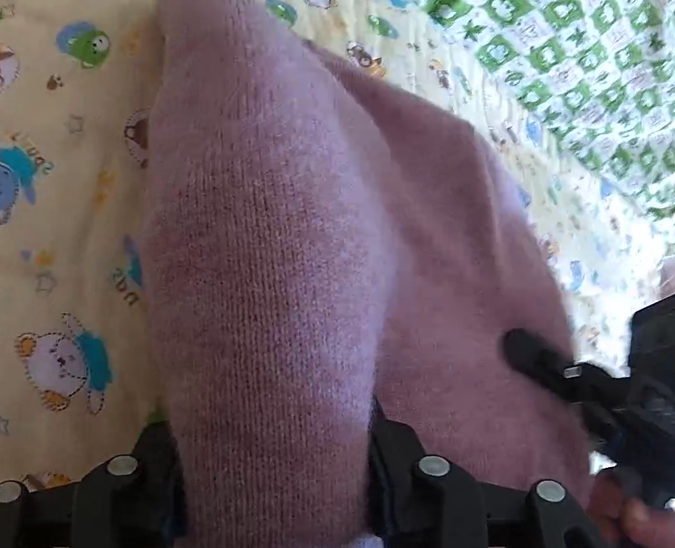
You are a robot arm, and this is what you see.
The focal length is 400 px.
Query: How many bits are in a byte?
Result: Eight
Query: Which is nearest the camera out of the surface at 0,280 and the mauve-pink knitted garment near 260,213? Answer in a sentence.
Result: Of the surface at 0,280 and the mauve-pink knitted garment near 260,213, nearest the camera position is the mauve-pink knitted garment near 260,213.
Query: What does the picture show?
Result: Black gripper jaws are at a mauve-pink knitted item lying on cartoon-print bedding, with another black device and part of a hand at the right.
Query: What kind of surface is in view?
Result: Cartoon-patterned bedding
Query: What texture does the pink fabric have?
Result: Soft, fine ribbed knit
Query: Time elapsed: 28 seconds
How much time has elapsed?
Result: 28 seconds
